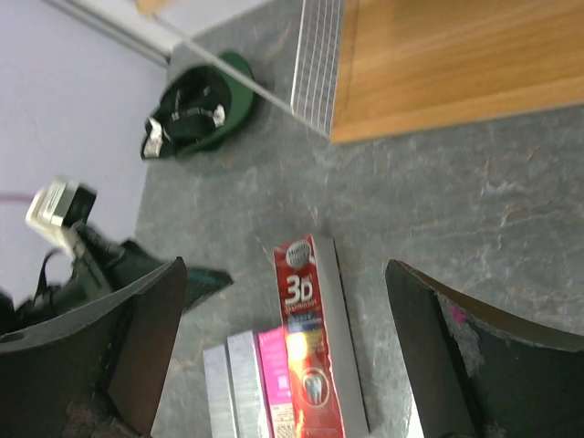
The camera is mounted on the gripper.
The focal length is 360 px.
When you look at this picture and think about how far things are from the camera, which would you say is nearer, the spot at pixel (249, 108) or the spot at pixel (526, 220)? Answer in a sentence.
Measured from the camera, the closer of the spot at pixel (249, 108) and the spot at pixel (526, 220) is the spot at pixel (526, 220).
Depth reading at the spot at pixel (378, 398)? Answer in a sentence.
Seen from the camera, the spot at pixel (378, 398) lies at a depth of 332 mm.
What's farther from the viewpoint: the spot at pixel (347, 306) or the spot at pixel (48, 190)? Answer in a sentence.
When the spot at pixel (347, 306) and the spot at pixel (48, 190) are compared by camera distance, the farther is the spot at pixel (347, 306).
